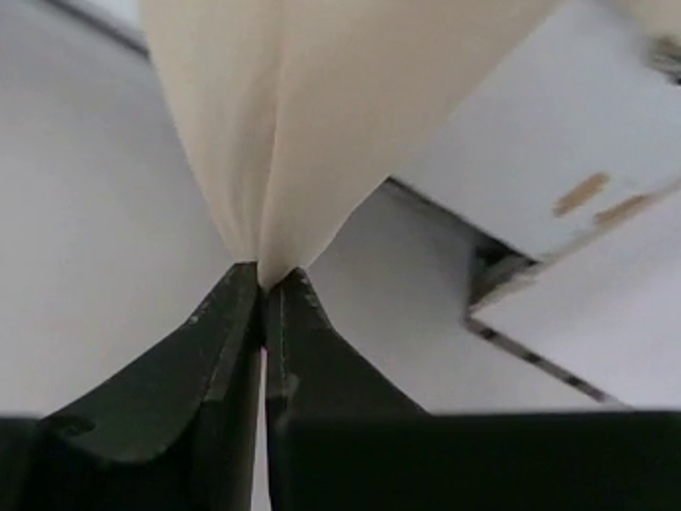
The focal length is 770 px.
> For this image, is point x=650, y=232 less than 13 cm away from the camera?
no
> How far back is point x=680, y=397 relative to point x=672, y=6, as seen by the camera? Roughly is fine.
about 16 cm
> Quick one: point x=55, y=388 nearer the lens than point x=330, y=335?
no
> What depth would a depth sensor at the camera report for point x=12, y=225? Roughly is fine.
about 29 cm
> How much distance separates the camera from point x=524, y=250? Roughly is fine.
about 36 cm
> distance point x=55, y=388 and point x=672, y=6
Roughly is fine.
about 25 cm
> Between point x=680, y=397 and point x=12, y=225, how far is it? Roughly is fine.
about 34 cm
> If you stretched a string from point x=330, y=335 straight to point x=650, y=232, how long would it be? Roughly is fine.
about 25 cm
